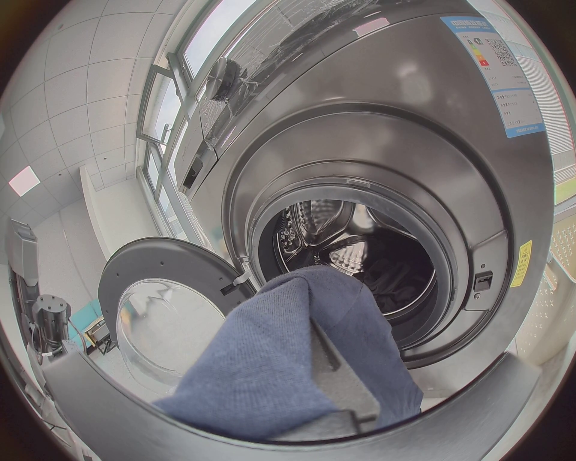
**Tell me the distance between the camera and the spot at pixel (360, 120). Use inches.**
4.3 in.

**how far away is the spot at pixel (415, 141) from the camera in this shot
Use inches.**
The camera is 3.7 in from the spot at pixel (415, 141).

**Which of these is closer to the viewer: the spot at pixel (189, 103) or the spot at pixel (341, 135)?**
The spot at pixel (341, 135) is nearer the lens.

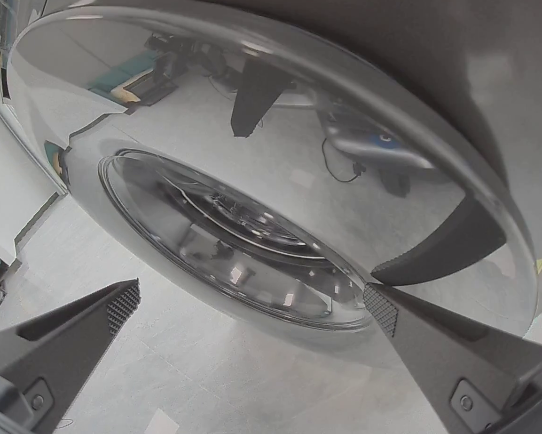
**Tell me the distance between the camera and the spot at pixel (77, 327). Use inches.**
2.6 in.

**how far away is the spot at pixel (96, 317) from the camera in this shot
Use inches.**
The camera is 3.0 in from the spot at pixel (96, 317).

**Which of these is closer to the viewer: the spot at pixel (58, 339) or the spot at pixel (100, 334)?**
The spot at pixel (58, 339) is nearer the lens.

